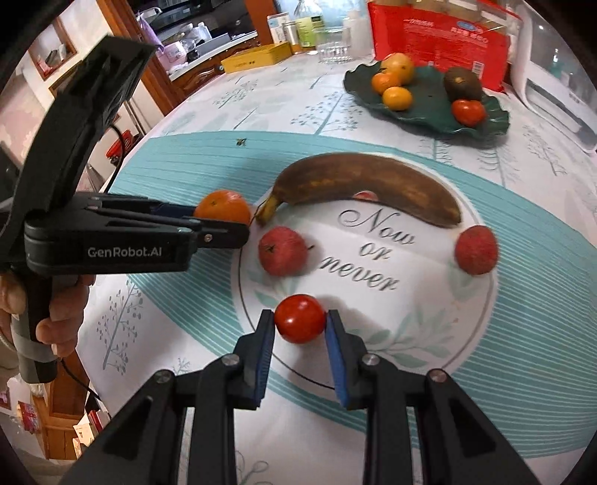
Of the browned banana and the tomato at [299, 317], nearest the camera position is the tomato.
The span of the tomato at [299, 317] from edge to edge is 2.6 cm.
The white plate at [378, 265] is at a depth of 14.6 cm.
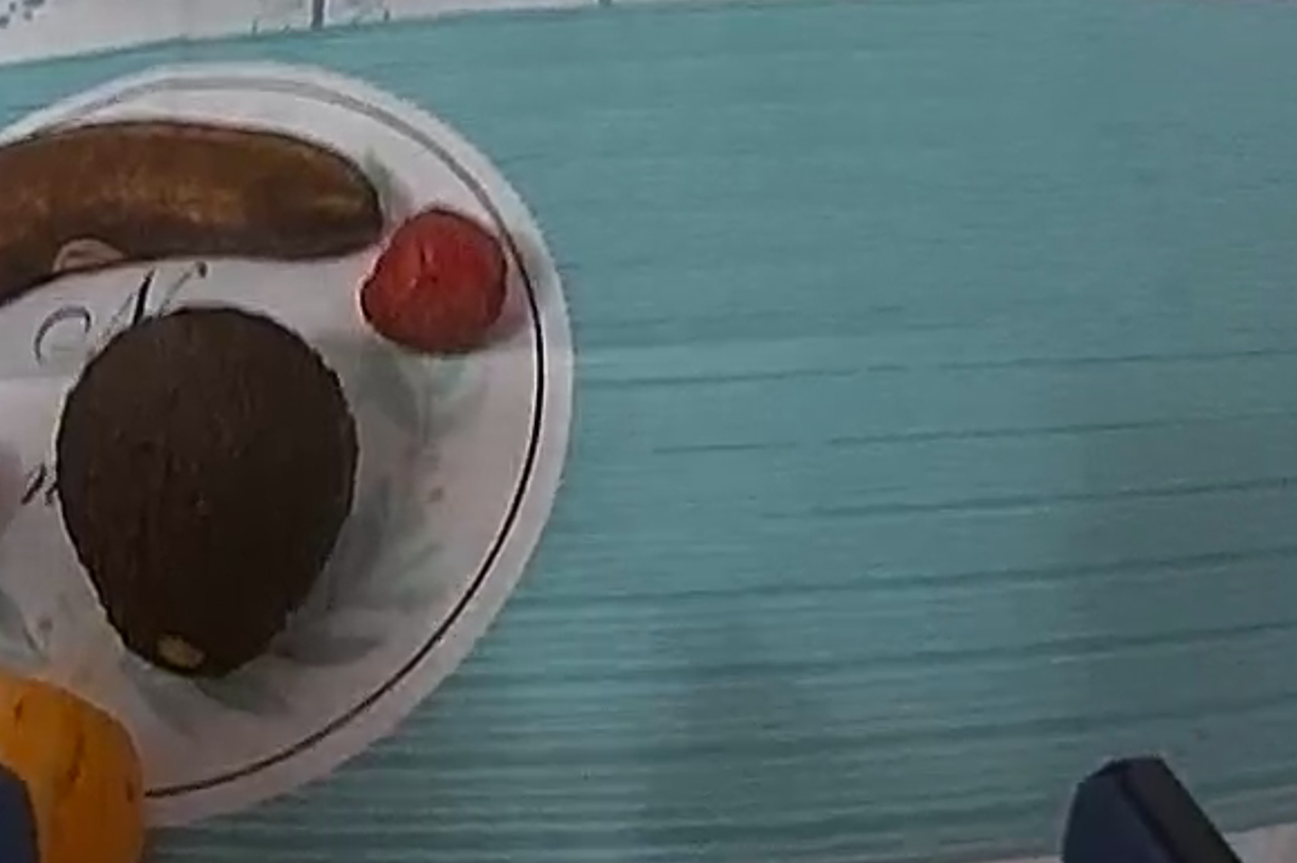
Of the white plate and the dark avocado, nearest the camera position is the dark avocado.
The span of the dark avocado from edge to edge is 6.0 cm.
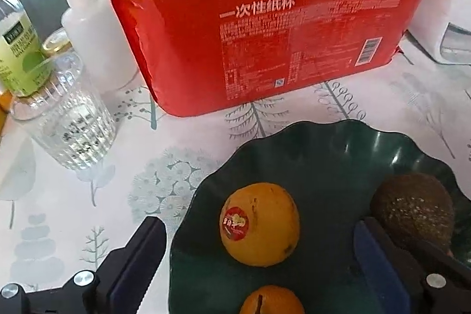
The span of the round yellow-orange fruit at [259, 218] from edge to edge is 4.8 cm.
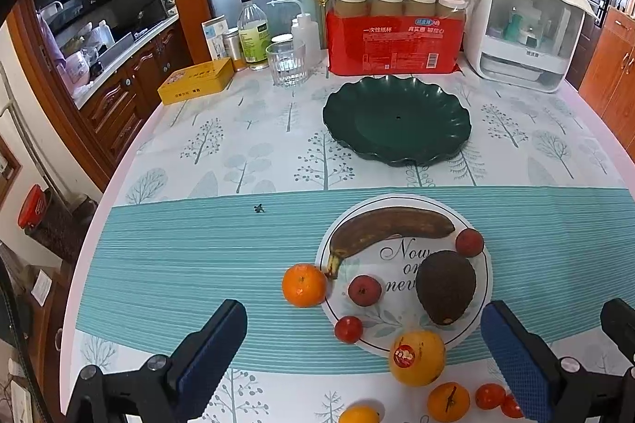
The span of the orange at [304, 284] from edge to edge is 4.4 cm.
